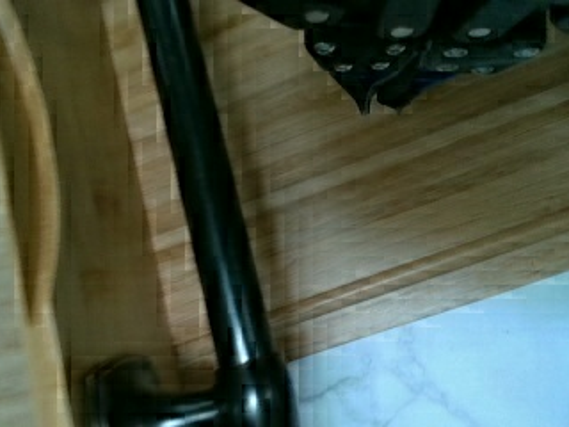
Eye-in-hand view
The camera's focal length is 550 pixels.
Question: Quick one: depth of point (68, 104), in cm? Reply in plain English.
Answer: Depth: 23.0 cm.

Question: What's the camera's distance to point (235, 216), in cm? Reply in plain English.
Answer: About 20.7 cm.

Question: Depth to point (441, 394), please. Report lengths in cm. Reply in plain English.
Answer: Depth: 25.1 cm.

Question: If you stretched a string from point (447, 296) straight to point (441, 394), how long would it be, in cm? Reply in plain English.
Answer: roughly 4.5 cm

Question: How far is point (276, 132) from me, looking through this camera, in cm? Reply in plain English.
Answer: The depth is 27.0 cm.

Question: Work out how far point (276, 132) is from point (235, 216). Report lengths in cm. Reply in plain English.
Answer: I'd say 7.6 cm.

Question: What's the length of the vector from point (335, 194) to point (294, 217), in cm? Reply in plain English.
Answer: Approximately 2.2 cm.

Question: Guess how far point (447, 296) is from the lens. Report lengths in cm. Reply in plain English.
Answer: 24.6 cm, roughly.

